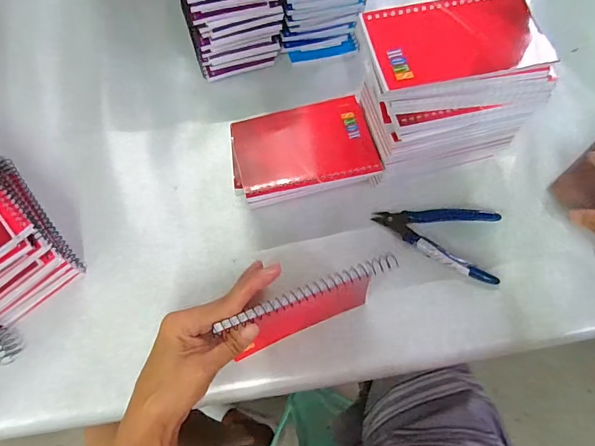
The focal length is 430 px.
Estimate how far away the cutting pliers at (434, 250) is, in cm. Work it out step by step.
Opposite edges: (371, 216), (501, 218)
True size parallel to the image plane ≈ 12.6 cm
Apparent size = sqrt((501 - 371)^2 + (218 - 216)^2) = 130 px
Distance = focal length * true size / apparent size = 430 * 12.6 / 130 = 41.7 cm
